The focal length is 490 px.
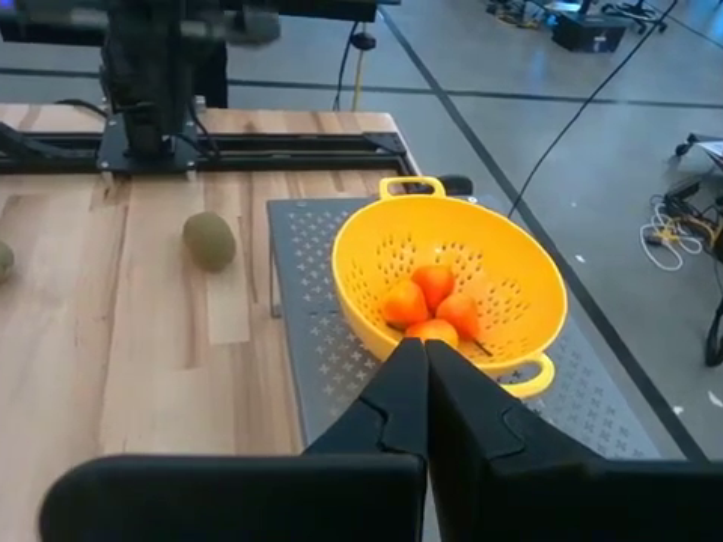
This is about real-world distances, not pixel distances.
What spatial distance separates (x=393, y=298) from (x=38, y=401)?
1.125 feet

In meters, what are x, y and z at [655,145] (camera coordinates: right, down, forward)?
(1.851, -0.790, 2.972)

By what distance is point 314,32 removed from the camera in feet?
11.516

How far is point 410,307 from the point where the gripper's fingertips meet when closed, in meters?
0.231

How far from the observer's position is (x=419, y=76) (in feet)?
10.547

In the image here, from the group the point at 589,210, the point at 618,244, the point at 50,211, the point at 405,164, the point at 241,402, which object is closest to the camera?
the point at 241,402

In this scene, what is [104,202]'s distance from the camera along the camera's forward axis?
64.3 cm

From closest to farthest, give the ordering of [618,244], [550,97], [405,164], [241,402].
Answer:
[241,402] → [405,164] → [618,244] → [550,97]

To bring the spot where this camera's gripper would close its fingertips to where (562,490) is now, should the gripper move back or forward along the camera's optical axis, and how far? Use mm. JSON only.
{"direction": "back", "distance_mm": 67}

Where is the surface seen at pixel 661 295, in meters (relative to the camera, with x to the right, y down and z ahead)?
(1.250, 0.103, 1.965)

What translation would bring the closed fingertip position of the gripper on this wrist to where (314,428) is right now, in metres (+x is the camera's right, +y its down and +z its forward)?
(-0.044, 0.078, 0.193)

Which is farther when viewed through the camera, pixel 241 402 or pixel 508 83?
pixel 508 83

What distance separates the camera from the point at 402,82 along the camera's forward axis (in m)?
3.119

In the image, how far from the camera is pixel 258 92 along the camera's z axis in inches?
108.33

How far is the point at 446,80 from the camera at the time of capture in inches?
126.56

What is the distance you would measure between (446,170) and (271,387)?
211.0 centimetres

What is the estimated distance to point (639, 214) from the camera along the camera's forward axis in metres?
2.379

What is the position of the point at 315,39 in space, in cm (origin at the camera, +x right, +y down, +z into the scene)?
(-31.4, -160.5, 340.5)

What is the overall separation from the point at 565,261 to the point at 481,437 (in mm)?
2162

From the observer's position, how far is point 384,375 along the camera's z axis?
0.279 feet

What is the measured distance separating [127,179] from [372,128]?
1.337 feet

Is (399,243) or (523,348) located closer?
(523,348)

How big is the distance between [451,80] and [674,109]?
1686 millimetres

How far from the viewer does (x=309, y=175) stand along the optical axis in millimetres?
752

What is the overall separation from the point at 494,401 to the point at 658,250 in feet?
8.229

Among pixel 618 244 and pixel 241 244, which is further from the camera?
pixel 618 244

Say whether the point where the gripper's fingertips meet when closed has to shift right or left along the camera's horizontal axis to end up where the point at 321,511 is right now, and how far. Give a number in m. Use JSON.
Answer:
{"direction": "left", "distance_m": 0.018}
